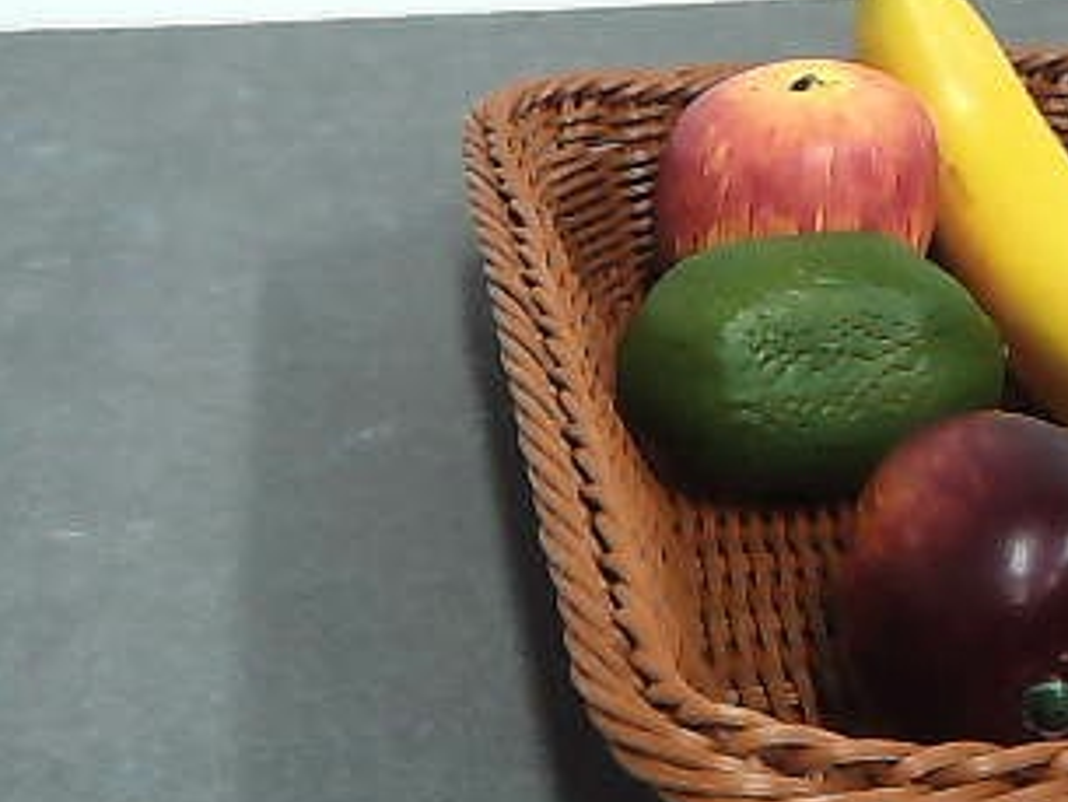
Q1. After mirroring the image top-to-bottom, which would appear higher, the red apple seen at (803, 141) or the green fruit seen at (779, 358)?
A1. The green fruit

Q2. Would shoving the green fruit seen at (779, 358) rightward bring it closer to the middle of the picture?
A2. No

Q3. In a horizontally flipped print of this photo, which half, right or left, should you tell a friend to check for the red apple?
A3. Left

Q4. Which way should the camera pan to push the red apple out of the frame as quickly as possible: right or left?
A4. Left

